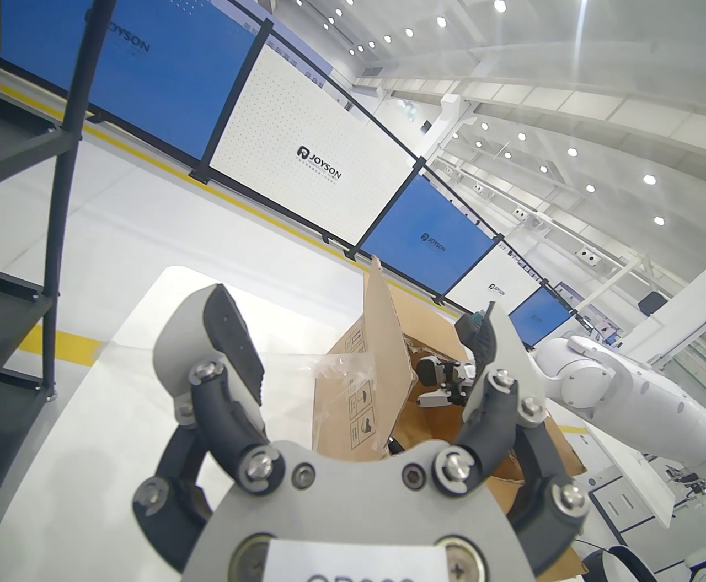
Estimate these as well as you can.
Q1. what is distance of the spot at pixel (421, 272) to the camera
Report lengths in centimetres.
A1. ~314.1 cm

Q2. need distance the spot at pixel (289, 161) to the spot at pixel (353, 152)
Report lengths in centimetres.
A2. ~52.9 cm

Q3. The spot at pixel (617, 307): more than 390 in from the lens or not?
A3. no

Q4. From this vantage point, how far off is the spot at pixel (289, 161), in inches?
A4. ~82.4 in

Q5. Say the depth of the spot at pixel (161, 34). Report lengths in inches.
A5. ~57.0 in

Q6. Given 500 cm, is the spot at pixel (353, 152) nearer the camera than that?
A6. yes

